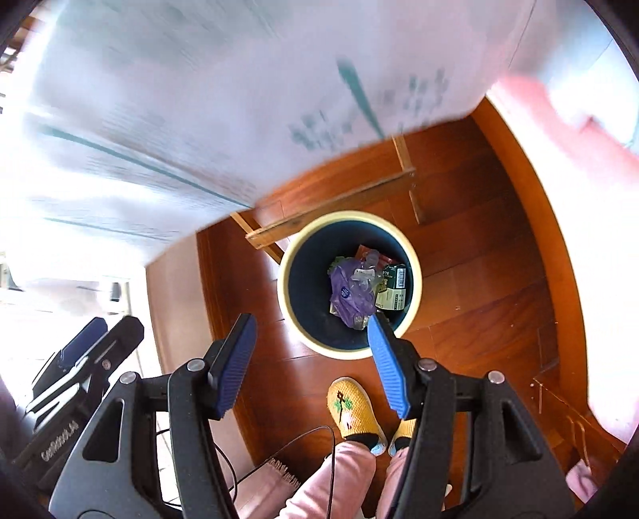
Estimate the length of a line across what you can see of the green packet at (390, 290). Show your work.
True span: about 9.5 cm
Opposite edges: (389, 309), (392, 264)
Span in the image = sqrt((392 - 389)^2 + (309 - 264)^2) = 45 px
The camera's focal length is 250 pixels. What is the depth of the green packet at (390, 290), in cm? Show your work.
Depth = focal length * true span / span in the image = 250 * 9.5 / 45 = 52.8 cm
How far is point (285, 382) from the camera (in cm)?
67.1
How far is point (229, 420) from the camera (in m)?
0.649
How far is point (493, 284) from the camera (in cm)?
47.7
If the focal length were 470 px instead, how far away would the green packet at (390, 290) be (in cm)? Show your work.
Depth = focal length * true span / span in the image = 470 * 9.5 / 45 = 99.2 cm
